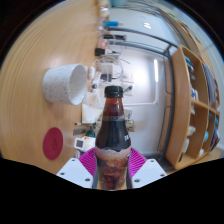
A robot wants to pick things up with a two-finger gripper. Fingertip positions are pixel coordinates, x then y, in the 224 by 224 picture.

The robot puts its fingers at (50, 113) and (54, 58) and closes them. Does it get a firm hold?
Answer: No

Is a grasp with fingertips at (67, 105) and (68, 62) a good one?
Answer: Yes

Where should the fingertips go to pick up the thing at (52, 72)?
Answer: [[67, 106], [69, 62]]

